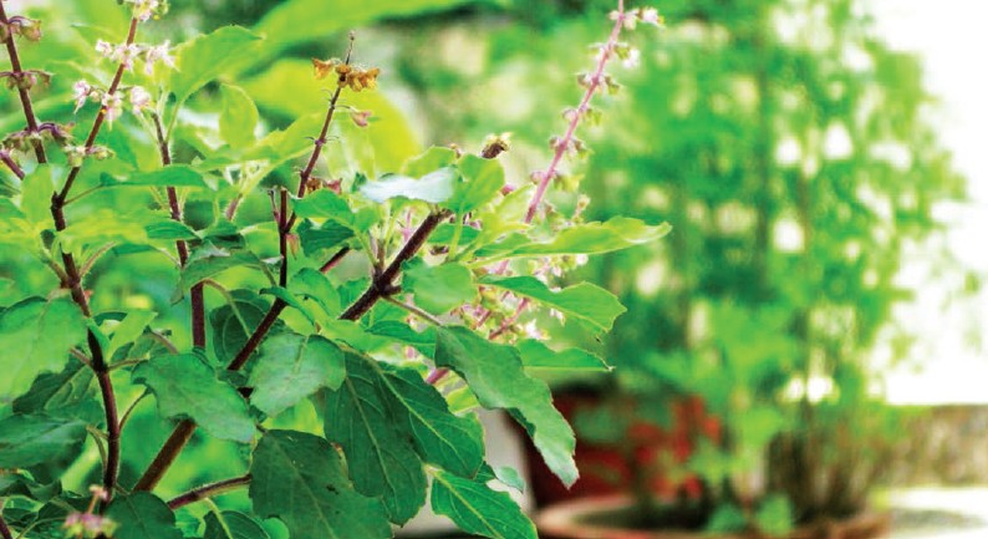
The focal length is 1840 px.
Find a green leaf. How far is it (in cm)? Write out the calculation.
Location: (579, 239)
Edges: (477, 252), (671, 227)
Size in the image = sqrt((671 - 477)^2 + (252 - 227)^2) = 196 px
True size: about 4.1 cm
Depth = focal length * true size / size in the image = 1840 * 4.1 / 196 = 38.5 cm
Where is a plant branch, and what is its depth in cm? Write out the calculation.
Location: (209, 491)
Edges: (168, 504), (249, 478)
Size in the image = sqrt((249 - 168)^2 + (504 - 478)^2) = 85 px
True size: about 1.9 cm
Depth = focal length * true size / size in the image = 1840 * 1.9 / 85 = 41.1 cm
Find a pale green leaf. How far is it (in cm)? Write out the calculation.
Location: (509, 392)
Edges: (446, 328), (577, 476)
Size in the image = sqrt((577 - 446)^2 + (476 - 328)^2) = 198 px
True size: about 4.1 cm
Depth = focal length * true size / size in the image = 1840 * 4.1 / 198 = 38.1 cm
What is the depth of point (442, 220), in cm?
40.1
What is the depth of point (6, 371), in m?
0.364
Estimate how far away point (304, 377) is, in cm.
36.5
